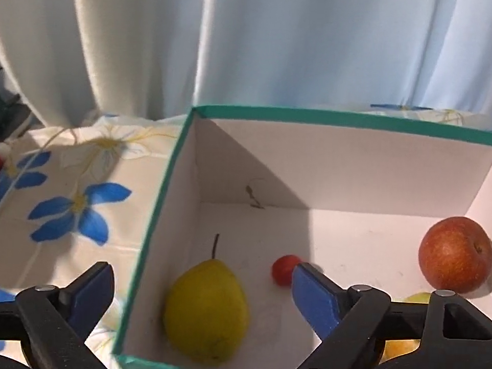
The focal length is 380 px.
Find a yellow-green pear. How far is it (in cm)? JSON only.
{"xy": [206, 312], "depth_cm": 22.4}
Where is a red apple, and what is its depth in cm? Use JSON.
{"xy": [456, 254], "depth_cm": 24.0}
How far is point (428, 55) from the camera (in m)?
0.452
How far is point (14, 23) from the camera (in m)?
0.381
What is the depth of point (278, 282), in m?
0.289
